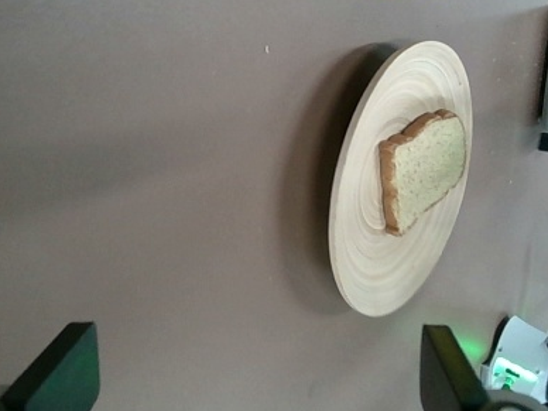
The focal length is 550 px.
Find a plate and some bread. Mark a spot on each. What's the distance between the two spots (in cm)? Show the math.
Plate: pixel (382, 270), depth: about 60.9 cm
Bread: pixel (423, 158), depth: about 61.0 cm
Offset across the image: about 13.2 cm
Depth offset = 61.0 - 60.9 = 0.1 cm
Total distance = sqrt(offset across the image^2 + depth offset^2) = sqrt(13.2^2 + 0.1^2) = 13.2 cm
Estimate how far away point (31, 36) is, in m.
0.294
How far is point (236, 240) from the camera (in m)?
0.454
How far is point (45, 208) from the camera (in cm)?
31.9
